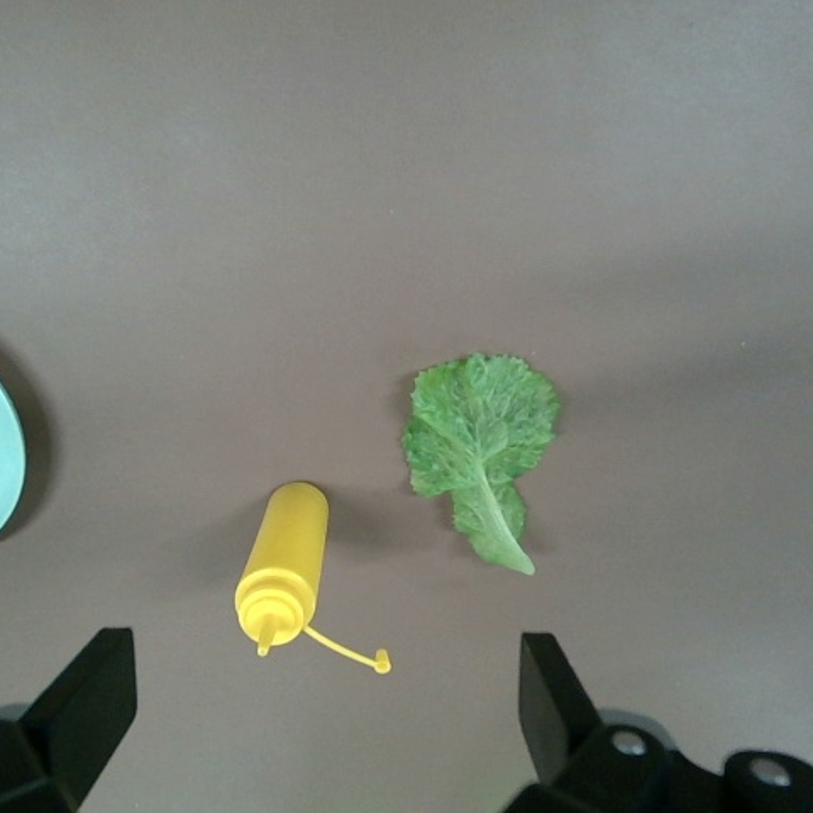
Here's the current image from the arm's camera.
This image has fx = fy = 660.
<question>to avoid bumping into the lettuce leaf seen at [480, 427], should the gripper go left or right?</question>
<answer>Left</answer>
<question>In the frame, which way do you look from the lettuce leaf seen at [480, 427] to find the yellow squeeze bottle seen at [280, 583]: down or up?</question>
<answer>Down</answer>
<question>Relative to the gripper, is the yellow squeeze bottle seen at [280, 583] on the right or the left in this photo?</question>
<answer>Left</answer>
